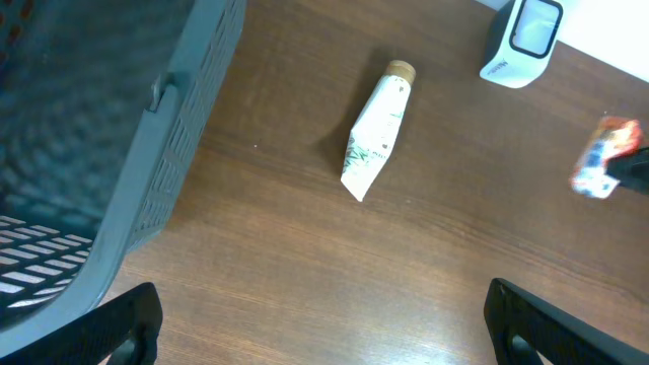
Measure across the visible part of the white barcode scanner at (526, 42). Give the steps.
Real size ≈ 10.1 cm
Opposite edges: (489, 33), (553, 49)
Size in the image = √((553 - 489)² + (49 - 33)²) = 66 px
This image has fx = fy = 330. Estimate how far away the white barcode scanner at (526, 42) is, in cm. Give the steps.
Depth = focal length · real size / size in the image = 330 · 10.1 / 66 = 50.5 cm
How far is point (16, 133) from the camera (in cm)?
41.1
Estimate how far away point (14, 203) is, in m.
0.40
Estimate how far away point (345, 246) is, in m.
0.49
